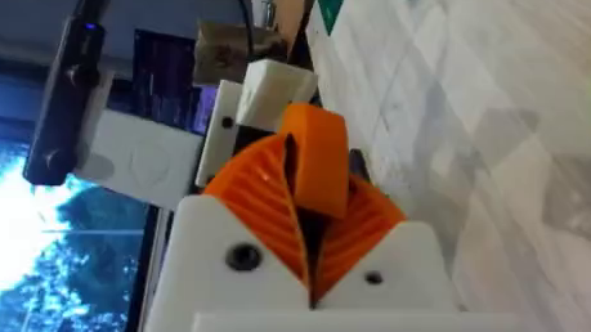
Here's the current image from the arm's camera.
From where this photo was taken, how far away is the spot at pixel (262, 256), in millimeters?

about 146 mm

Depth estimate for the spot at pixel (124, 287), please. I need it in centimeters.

about 337.4 cm

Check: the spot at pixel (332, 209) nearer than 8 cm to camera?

no

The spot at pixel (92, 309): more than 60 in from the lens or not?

yes

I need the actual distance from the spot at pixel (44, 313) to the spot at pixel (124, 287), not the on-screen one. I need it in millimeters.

about 505 mm

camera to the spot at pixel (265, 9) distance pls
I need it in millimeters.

about 1980 mm

